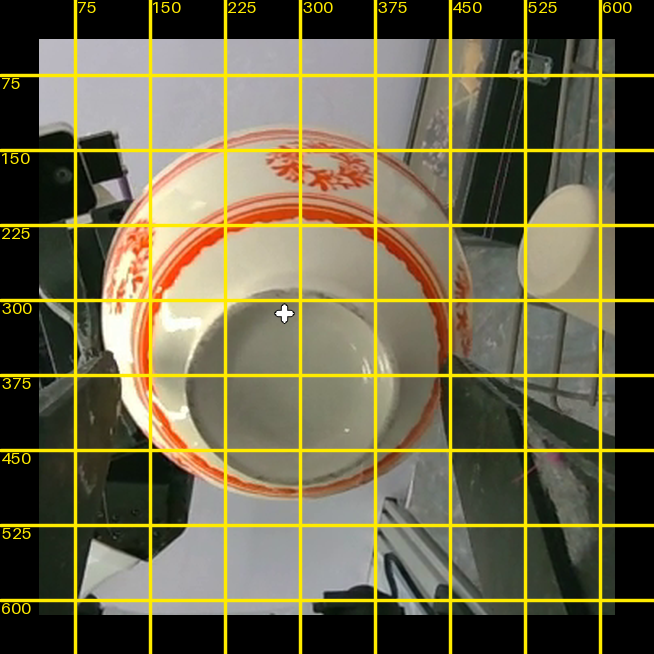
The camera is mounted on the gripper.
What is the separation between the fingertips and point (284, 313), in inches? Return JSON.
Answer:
{"result_in": 0.6}
